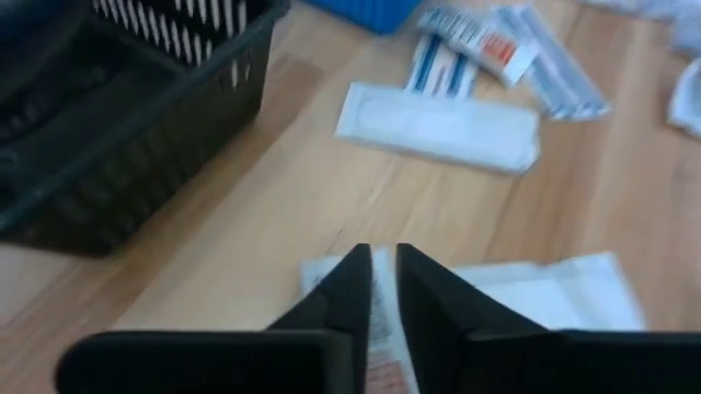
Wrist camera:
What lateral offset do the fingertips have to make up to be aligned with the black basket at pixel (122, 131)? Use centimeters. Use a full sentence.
Measured left/right from the fingertips, the black basket at pixel (122, 131) sits 7.1 cm to the left.
